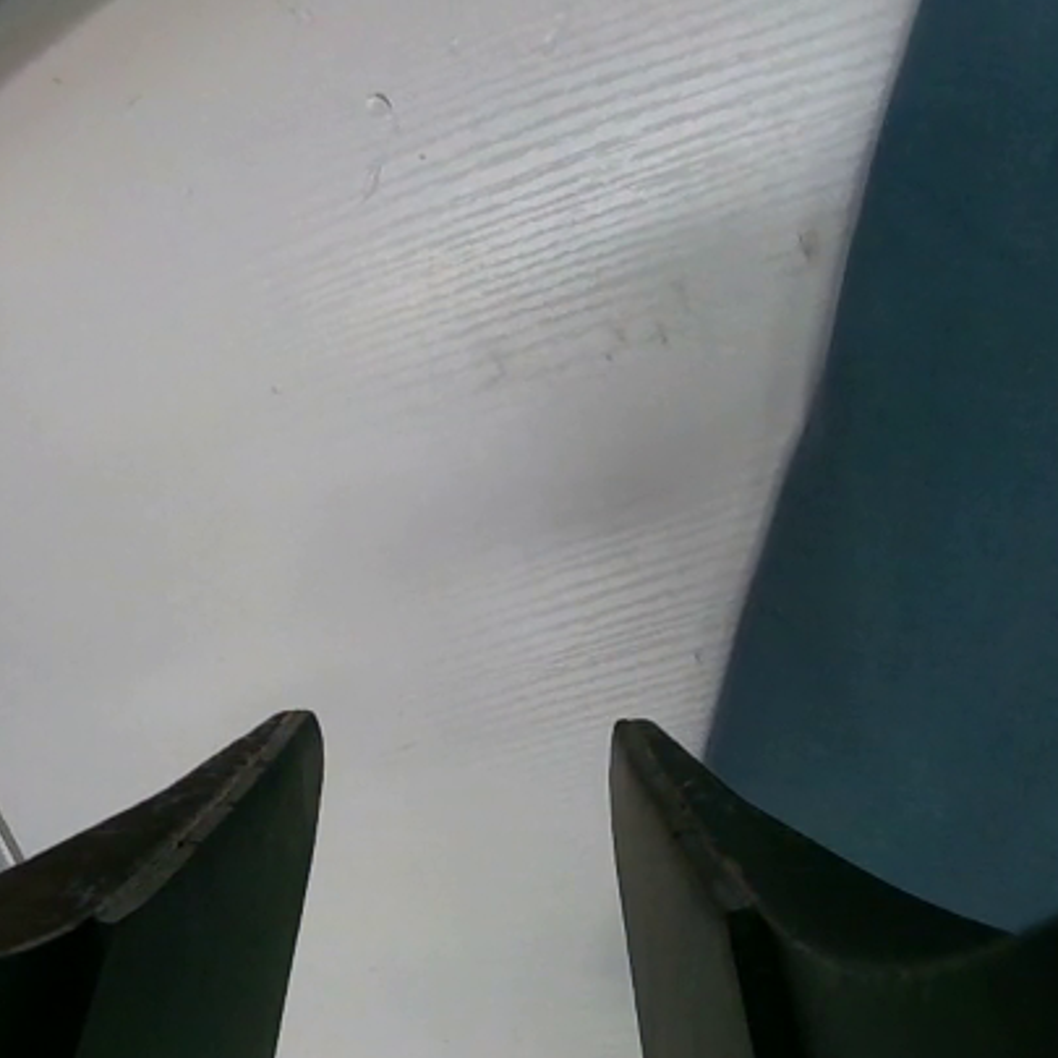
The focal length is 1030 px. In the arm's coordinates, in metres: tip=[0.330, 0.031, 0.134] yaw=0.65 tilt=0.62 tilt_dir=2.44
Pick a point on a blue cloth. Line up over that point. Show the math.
Blue cloth: at (1038, 677)
Going straight down, the gripper lands at: (554, 558)
Error right in the image ≈ 0.118 m
Error up in the image ≈ -0.023 m
Image right, in the arm's axes = (cos(yaw), sin(yaw)) = (cos(0.65), sin(0.65)) = (0.796, 0.605)
Image up, in the arm's axes = (-sin(yaw), cos(yaw)) = (-0.605, 0.796)
Move = error right * image right + error up * image up = 0.118 * (0.796, 0.605) + (-0.023) * (-0.605, 0.796) = (0.108, 0.053) m
New position = tip + move = (0.330, 0.031) + (0.108, 0.053) = (0.438, 0.084) m
Distance to move = sqrt(0.108^2 + 0.053^2) = 0.120 m
Lined up before the move (within 0.02 m)? 0.120 >= 0.02, so no
